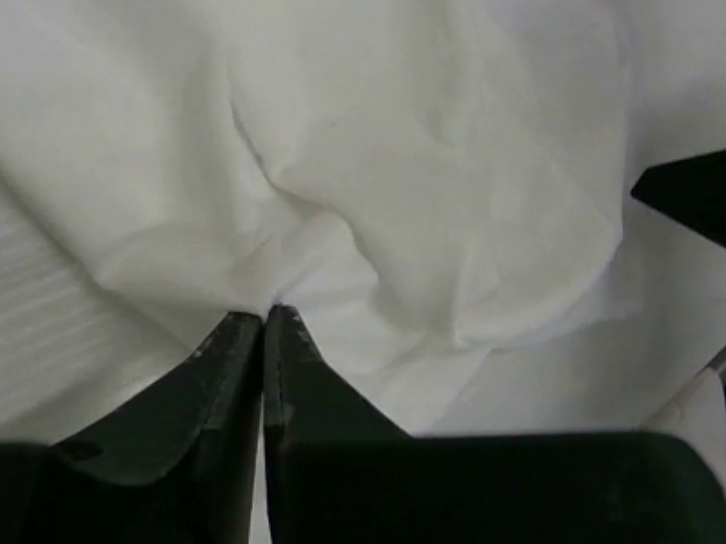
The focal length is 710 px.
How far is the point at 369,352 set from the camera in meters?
0.20

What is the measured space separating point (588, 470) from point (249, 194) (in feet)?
0.47

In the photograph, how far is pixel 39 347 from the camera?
147 mm

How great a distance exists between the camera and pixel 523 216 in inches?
9.60

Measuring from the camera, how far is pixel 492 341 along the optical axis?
234 mm

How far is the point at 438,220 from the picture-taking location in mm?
211

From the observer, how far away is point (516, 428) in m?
0.26

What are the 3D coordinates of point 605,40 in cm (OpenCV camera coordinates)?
(9.2, -8.9, 27.8)

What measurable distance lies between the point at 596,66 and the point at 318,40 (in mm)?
131

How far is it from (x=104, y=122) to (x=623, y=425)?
240 millimetres

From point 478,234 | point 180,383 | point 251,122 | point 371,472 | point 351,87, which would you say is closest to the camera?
point 371,472

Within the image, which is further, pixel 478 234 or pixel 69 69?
pixel 478 234

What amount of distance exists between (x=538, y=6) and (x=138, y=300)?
17.7 cm

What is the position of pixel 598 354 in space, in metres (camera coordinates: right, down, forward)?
(0.090, 0.032, 0.287)

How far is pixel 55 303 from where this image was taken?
149 mm

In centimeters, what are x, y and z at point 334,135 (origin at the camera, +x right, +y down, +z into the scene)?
(-0.8, -3.8, 19.4)

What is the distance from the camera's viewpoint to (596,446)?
3.5 centimetres

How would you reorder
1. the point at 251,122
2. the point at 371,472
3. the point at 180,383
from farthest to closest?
the point at 251,122
the point at 180,383
the point at 371,472

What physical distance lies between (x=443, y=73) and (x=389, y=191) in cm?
4.4

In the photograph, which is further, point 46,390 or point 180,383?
point 46,390

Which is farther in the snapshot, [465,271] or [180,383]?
[465,271]

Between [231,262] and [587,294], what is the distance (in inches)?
6.37

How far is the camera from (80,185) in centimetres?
14.8
